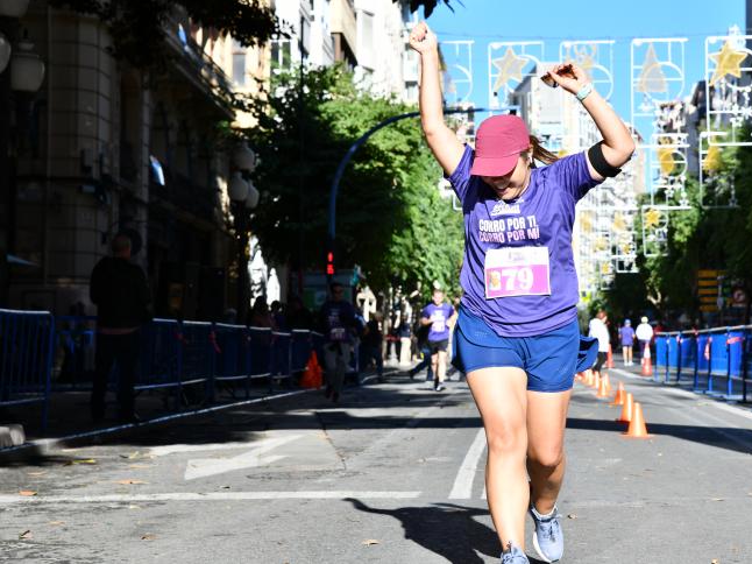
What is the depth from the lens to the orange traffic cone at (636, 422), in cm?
1366.4
